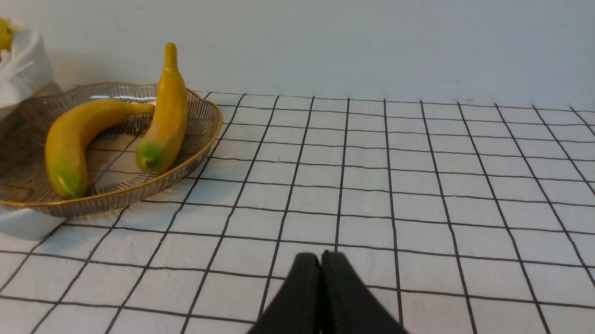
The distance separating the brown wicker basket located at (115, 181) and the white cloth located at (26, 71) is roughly 16.1 centimetres.
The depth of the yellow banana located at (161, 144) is 40.5 centimetres.
